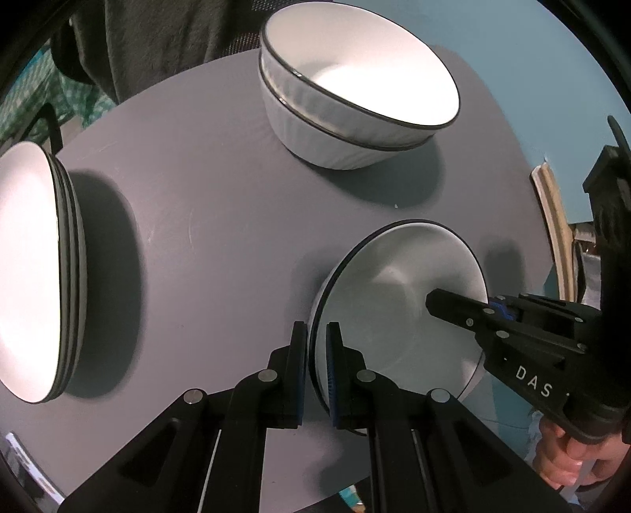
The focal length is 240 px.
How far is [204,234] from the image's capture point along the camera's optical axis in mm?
136

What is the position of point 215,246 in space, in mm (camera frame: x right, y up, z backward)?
(-60, 12, -138)

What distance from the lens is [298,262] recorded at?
150 millimetres

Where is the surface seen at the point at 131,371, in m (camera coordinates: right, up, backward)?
(-0.124, -0.071, -0.118)

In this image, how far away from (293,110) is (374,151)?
1.71 inches

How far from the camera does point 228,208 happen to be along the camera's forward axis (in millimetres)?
141

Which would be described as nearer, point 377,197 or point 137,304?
point 137,304

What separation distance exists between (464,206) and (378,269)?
12.1 centimetres

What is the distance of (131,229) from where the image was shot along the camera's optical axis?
123 millimetres

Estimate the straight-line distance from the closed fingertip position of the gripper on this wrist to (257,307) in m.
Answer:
0.037

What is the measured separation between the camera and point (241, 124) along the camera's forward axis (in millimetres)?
143

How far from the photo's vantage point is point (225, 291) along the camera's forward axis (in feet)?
0.454

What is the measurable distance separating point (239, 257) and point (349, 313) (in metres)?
0.077

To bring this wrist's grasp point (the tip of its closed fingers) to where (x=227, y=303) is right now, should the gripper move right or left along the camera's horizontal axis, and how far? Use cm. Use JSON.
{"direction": "left", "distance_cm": 5.2}

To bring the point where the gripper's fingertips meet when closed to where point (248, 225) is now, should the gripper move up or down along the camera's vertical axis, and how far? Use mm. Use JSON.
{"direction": "up", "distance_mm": 60}

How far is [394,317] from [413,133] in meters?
0.116

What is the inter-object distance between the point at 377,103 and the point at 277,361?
169 mm

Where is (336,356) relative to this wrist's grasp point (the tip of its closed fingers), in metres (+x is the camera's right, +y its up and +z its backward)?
(0.009, 0.000, 0.041)

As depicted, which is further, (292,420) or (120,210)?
(120,210)

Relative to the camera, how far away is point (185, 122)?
0.435ft

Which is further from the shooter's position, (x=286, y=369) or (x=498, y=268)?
(x=498, y=268)

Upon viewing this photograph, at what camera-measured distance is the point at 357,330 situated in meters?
0.153

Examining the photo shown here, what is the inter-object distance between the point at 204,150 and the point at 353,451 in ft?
0.828

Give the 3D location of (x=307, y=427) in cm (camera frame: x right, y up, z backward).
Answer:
(-0.5, -11.5, -14.6)

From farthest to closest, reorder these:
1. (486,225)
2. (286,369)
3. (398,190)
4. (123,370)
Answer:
(486,225) → (398,190) → (123,370) → (286,369)

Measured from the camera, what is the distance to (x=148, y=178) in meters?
0.126

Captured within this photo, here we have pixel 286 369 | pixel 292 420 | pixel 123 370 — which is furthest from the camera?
pixel 123 370
